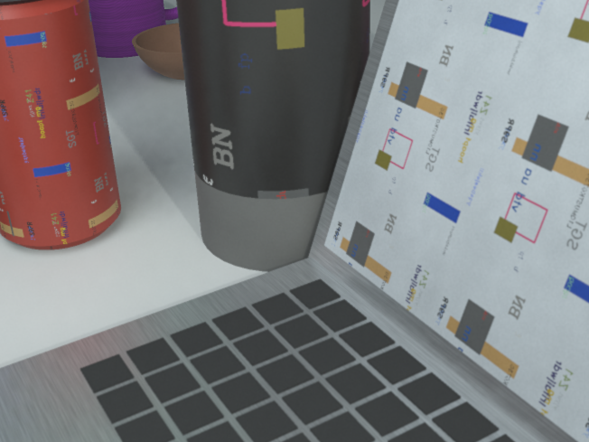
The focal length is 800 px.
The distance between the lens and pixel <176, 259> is 0.399 meters.
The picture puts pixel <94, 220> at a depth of 0.409 meters.
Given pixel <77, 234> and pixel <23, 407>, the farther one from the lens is pixel <77, 234>.
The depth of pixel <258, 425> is 0.278 meters.
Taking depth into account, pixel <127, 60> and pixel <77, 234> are 0.316 meters apart.
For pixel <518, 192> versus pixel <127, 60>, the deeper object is pixel <127, 60>.
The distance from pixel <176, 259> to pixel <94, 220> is 0.049 meters.
